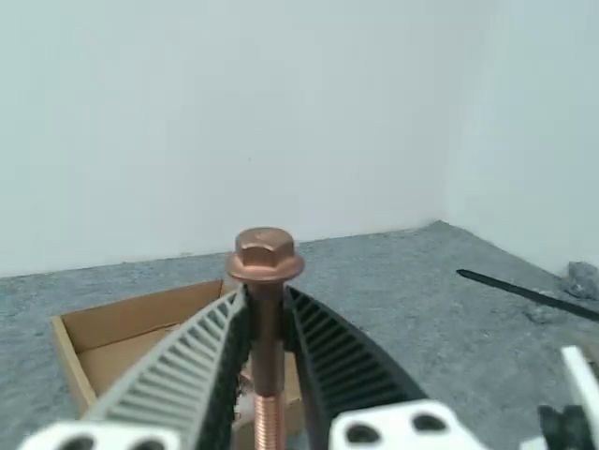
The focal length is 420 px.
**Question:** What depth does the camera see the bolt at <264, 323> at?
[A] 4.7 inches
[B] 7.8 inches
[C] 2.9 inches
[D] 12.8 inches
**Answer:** A

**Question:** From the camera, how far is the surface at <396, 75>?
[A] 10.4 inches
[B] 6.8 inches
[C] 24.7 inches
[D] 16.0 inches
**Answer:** C

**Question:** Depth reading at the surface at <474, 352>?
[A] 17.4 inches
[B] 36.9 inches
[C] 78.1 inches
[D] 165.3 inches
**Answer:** A

